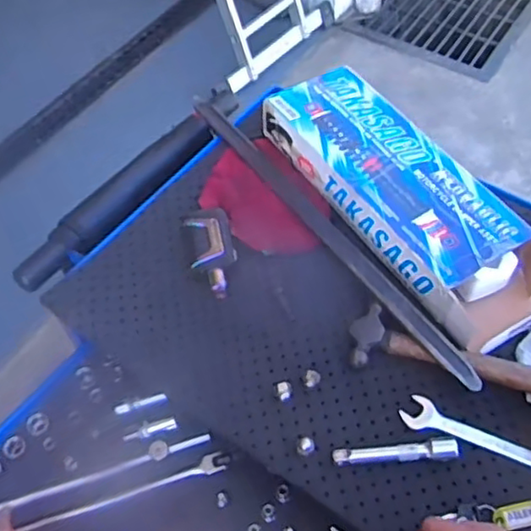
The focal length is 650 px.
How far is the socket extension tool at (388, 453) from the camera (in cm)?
65.9
